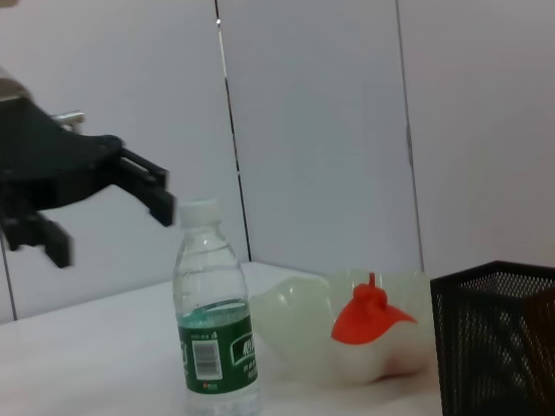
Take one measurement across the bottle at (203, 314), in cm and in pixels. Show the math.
Physical size ≈ 5.7 cm
Edge pixels: (177, 317), (249, 309)
Size in pixels = √((249 − 177)² + (317 − 309)²) = 72 px
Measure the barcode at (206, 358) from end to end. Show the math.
Physical size ≈ 3.0 cm
Edge pixels: (204, 341), (209, 379)
Size in pixels = √((209 − 204)² + (379 − 341)²) = 38 px
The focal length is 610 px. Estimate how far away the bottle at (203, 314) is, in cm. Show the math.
Distance = focal length × physical size ÷ size in pixels = 610 × 5.7 ÷ 72 = 48.3 cm
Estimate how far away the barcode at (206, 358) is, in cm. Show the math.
Distance = focal length × physical size ÷ size in pixels = 610 × 3.0 ÷ 38 = 48.2 cm
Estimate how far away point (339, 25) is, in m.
0.80
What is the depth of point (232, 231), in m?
1.07
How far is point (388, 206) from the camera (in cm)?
77.8
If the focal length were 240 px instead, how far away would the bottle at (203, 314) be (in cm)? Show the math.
Distance = focal length × physical size ÷ size in pixels = 240 × 5.7 ÷ 72 = 19.0 cm
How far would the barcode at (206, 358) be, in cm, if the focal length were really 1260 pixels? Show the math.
Distance = focal length × physical size ÷ size in pixels = 1260 × 3.0 ÷ 38 = 99.5 cm
